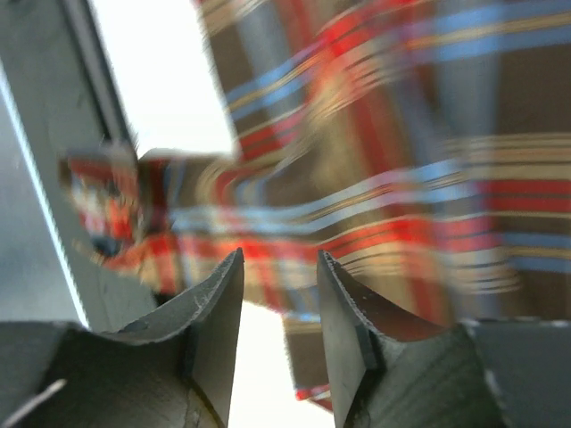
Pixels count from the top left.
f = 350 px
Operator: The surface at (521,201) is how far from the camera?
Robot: In this image, the depth of the surface at (521,201) is roughly 0.184 metres.
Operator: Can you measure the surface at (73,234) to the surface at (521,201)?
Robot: The distance of the surface at (73,234) from the surface at (521,201) is about 0.404 metres.
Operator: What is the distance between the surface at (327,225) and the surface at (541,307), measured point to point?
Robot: The distance from the surface at (327,225) to the surface at (541,307) is 0.122 metres.
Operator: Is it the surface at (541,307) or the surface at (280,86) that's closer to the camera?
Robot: Of the surface at (541,307) and the surface at (280,86), the one in front from the camera's view is the surface at (541,307).
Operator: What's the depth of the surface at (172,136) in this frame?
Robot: The distance from the camera to the surface at (172,136) is 0.297 metres.
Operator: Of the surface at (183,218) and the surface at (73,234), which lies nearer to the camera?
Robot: Of the surface at (183,218) and the surface at (73,234), the one in front from the camera's view is the surface at (183,218).
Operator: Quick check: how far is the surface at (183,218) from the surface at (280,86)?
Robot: The 3D distance between the surface at (183,218) and the surface at (280,86) comes to 0.143 metres.
